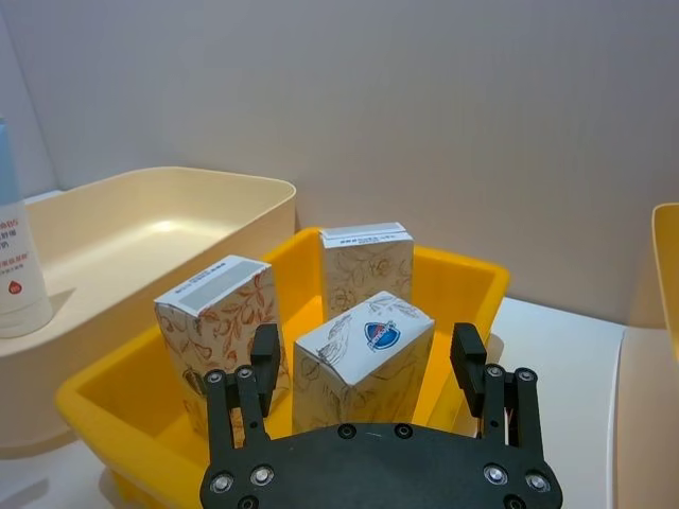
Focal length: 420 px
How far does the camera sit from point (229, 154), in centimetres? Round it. 51
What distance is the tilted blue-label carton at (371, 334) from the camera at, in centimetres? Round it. 19
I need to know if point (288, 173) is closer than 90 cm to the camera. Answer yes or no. Yes.
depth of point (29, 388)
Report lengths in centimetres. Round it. 23
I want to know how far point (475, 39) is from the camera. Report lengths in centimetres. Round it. 33
